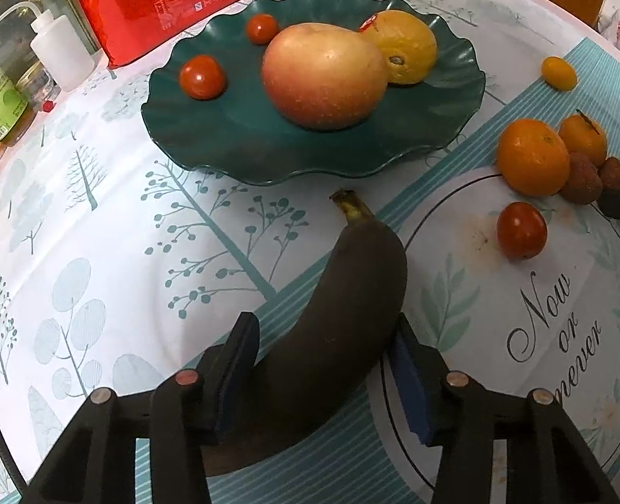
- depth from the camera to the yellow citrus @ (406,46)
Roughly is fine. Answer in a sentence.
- Relative to the camera, the yellow citrus @ (406,46) sits at a depth of 6 inches.
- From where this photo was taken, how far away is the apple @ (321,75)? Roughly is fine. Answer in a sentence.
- The apple @ (321,75) lies at roughly 5 inches from the camera.
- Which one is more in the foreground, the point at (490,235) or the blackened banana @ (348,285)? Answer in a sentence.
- Comparing the point at (490,235) and the blackened banana @ (348,285), the smaller distance from the camera belongs to the blackened banana @ (348,285).
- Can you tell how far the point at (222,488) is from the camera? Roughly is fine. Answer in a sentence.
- The point at (222,488) sits 4 inches from the camera.
